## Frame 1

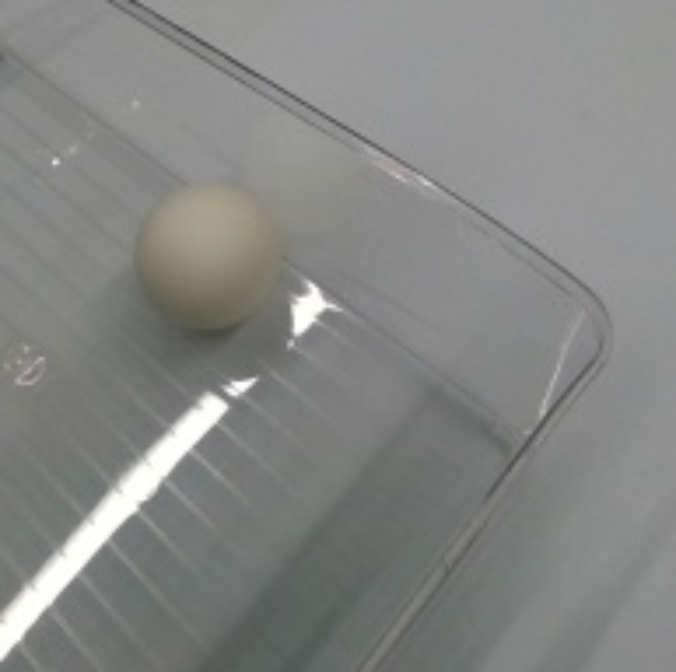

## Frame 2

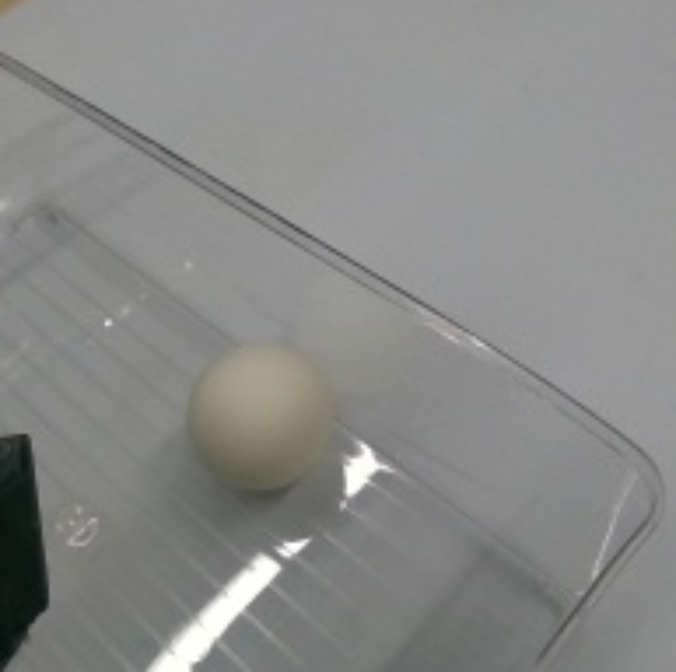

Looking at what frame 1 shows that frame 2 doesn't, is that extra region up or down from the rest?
down
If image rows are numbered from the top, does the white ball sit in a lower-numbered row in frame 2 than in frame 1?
no
